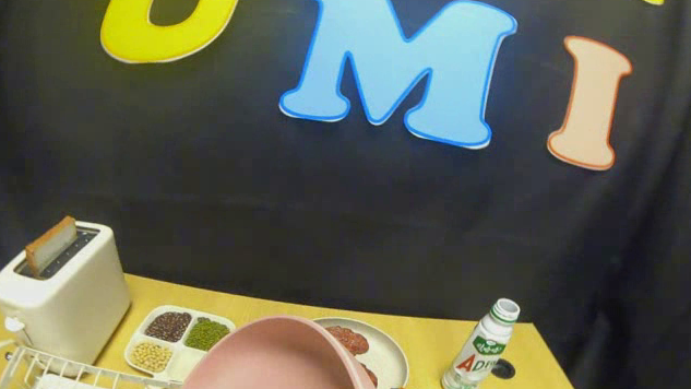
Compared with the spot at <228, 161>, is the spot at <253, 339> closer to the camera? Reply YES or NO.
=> YES
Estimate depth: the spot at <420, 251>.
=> 0.617 metres
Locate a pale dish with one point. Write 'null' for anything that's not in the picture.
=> <380, 352>
